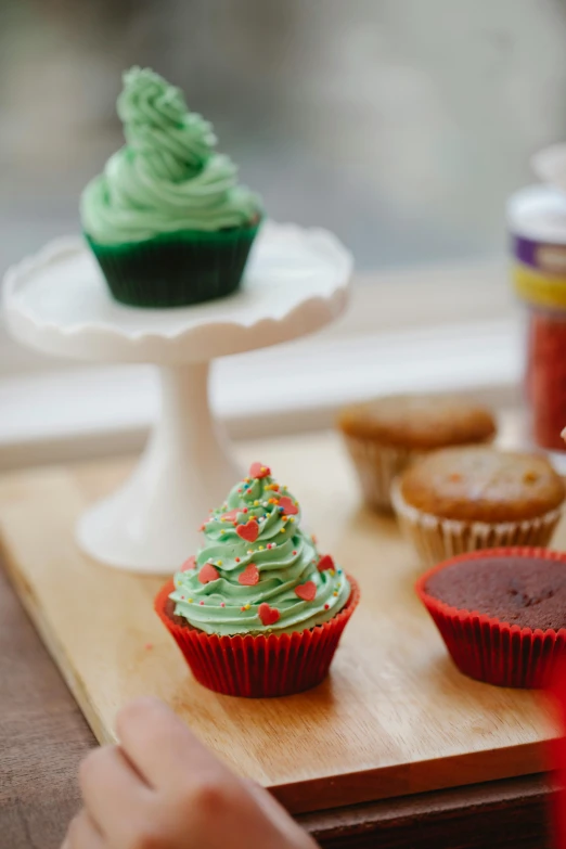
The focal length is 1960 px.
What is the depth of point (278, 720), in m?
0.70
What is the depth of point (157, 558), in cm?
80.1
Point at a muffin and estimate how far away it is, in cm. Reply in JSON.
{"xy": [167, 204], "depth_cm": 75.7}
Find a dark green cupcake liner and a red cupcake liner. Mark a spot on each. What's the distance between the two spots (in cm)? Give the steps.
Dark green cupcake liner: at (177, 267), depth ≈ 76.6 cm
Red cupcake liner: at (258, 654), depth ≈ 70.0 cm
Offset in the image plane ≈ 14.7 cm
Depth offset = 76.6 − 70.0 = 6.6 cm
Straight-line distance = √(offset in the image plane² + depth offset²) = √(14.7² + 6.6²) = 16.1 cm
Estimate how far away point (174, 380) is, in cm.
80.7
